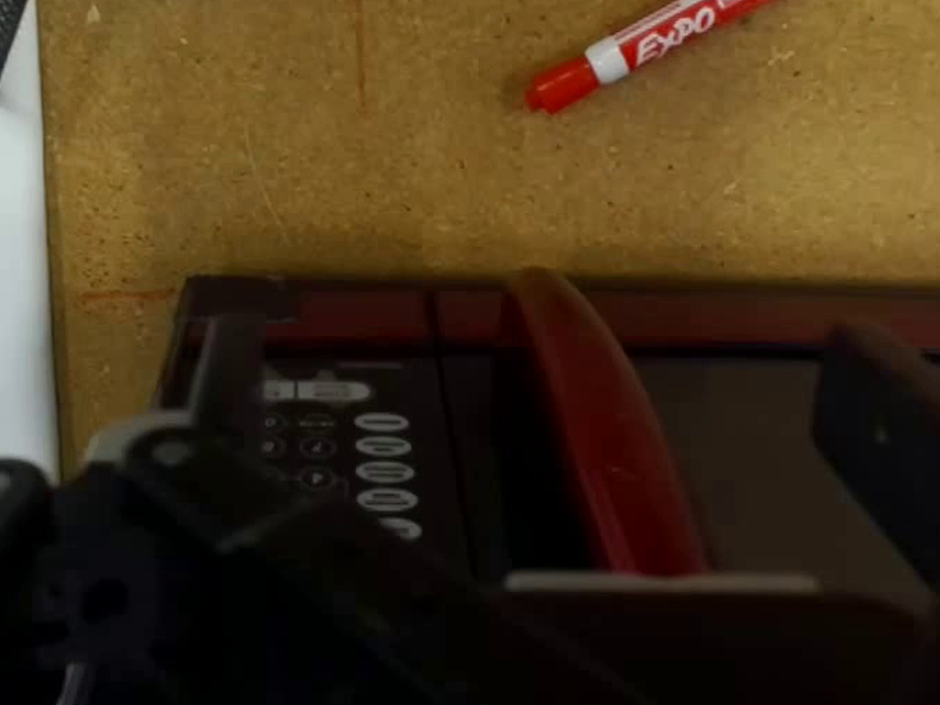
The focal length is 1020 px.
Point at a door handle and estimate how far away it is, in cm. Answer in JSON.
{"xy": [600, 432], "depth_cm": 26.4}
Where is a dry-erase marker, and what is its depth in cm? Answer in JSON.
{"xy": [677, 24], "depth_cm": 38.9}
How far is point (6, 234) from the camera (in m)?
0.435
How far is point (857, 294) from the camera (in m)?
0.423
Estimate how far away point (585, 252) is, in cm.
44.5
